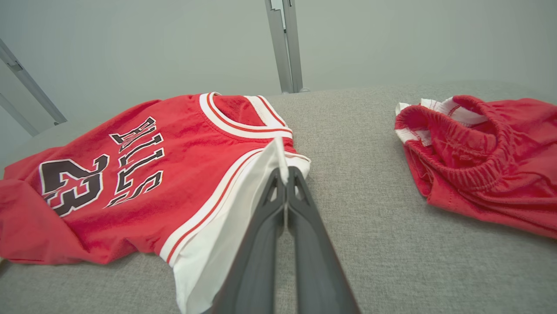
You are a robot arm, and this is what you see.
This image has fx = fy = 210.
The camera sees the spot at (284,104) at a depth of 33 cm.
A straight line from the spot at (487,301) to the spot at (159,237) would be 22 cm long.
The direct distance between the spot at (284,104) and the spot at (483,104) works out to 23 cm.
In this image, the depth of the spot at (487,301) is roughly 12 cm.
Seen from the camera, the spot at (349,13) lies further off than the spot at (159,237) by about 31 cm.
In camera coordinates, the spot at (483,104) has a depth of 17 cm.
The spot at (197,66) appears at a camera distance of 57 cm.
